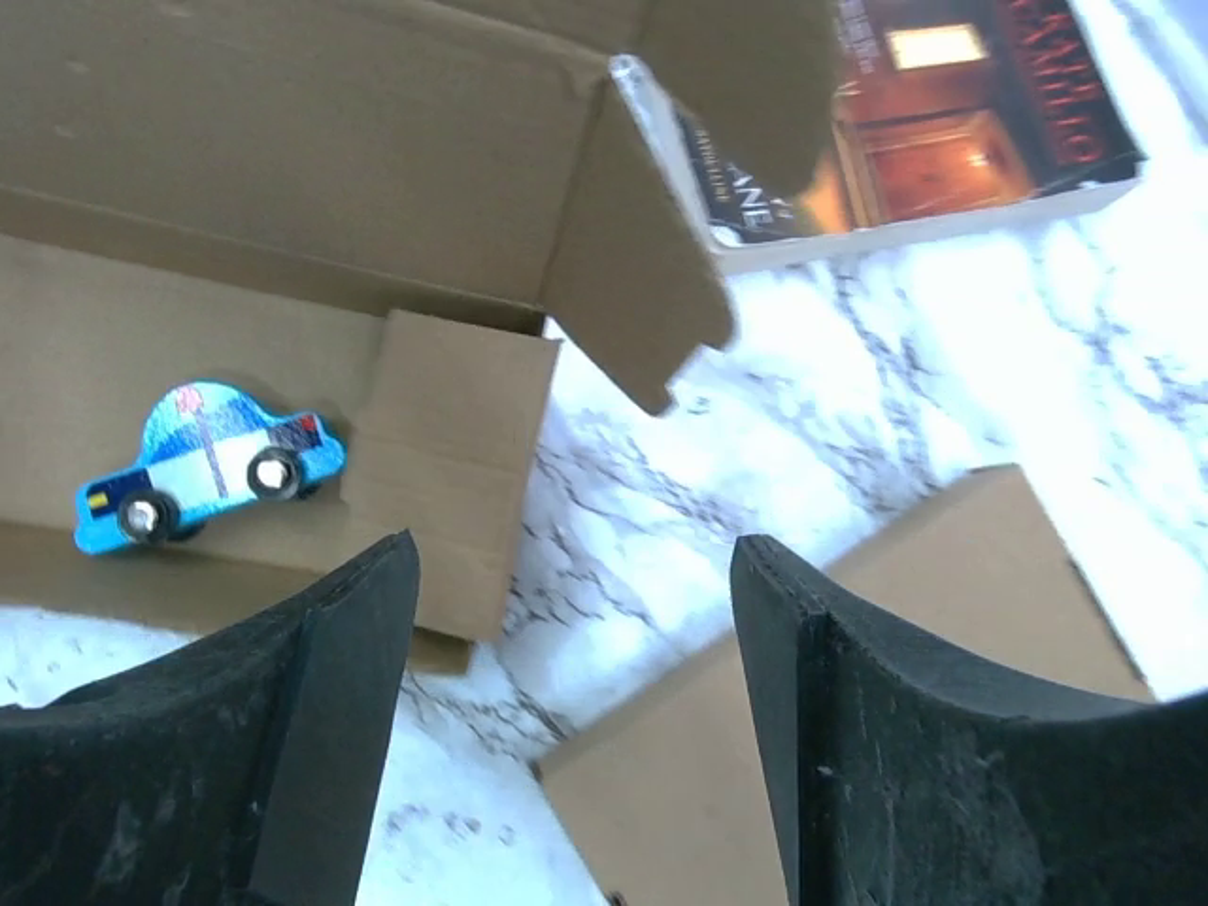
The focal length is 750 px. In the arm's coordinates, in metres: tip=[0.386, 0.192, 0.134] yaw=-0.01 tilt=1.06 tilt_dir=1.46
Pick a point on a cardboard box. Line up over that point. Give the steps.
Cardboard box: pixel (655, 793)
Where the gripper would land: (524, 565)
Error right in the picture ≈ 0.039 m
Error up in the picture ≈ -0.071 m
Picture right, in the arm's axes = (cos(yaw), sin(yaw)) = (cos(-0.01), sin(-0.01)) = (1.000, -0.010)
Picture up, in the arm's axes = (-sin(yaw), cos(yaw)) = (0.010, 1.000)
Move = error right · picture right + error up · picture up = 0.039 · (1.000, -0.010) + (-0.071) · (0.010, 1.000) = (0.038, -0.071) m
New position = tip + move = (0.386, 0.192) + (0.038, -0.071) = (0.424, 0.121) m
Length of the move = √(0.038² + (-0.071)²) = 0.081 m
Lined up already (within 0.02 m)? 0.081 ≥ 0.02, so no
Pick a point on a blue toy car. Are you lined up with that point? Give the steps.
Blue toy car: pixel (216, 453)
Where the gripper would land: (524, 565)
Error right in the picture ≈ -0.095 m
Error up in the picture ≈ 0.032 m
Picture right, in the arm's axes = (cos(yaw), sin(yaw)) = (cos(-0.01), sin(-0.01)) = (1.000, -0.010)
Picture up, in the arm's axes = (-sin(yaw), cos(yaw)) = (0.010, 1.000)
Move = error right · picture right + error up · picture up = -0.095 · (1.000, -0.010) + 0.032 · (0.010, 1.000) = (-0.095, 0.033) m
New position = tip + move = (0.386, 0.192) + (-0.095, 0.033) = (0.291, 0.225) m
Length of the move = √((-0.095)² + 0.033²) = 0.101 m
Lined up (within 0.02 m)? 0.101 ≥ 0.02, so no
